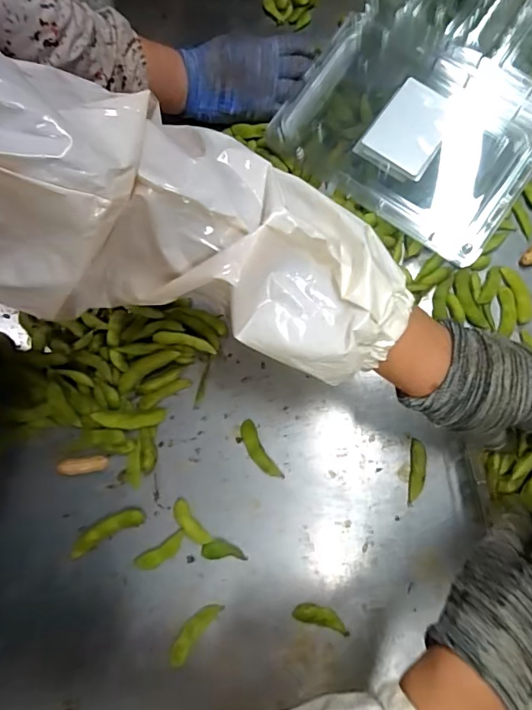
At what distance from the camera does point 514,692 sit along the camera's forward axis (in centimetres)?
24.9

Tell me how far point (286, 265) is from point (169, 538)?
248 millimetres

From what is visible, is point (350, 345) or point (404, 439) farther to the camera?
point (404, 439)

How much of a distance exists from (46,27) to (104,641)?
448mm

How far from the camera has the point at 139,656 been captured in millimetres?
384

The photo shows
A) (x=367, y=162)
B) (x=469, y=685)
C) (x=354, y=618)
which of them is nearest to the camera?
(x=469, y=685)

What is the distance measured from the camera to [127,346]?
40.6 centimetres

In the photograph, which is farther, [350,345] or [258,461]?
[258,461]

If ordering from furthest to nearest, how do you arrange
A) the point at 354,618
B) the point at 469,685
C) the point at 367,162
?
the point at 367,162 > the point at 354,618 > the point at 469,685

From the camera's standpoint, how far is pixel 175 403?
0.421 metres

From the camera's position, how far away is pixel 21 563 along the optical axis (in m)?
0.401

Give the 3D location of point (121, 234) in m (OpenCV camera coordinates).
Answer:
(-0.080, -0.070, 0.270)

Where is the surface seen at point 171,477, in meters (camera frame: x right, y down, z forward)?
(-0.074, 0.097, 0.409)

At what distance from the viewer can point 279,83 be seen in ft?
1.475

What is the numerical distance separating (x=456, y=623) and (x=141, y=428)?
265 mm

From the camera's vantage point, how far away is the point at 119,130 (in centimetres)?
21.6

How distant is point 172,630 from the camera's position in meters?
0.386

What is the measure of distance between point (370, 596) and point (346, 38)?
1.634 feet

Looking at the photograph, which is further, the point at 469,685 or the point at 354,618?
the point at 354,618

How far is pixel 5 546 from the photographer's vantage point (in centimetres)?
40.4

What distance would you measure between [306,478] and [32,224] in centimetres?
28.4

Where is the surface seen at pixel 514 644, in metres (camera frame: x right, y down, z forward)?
(0.131, 0.148, 0.251)

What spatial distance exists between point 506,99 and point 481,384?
0.312 metres
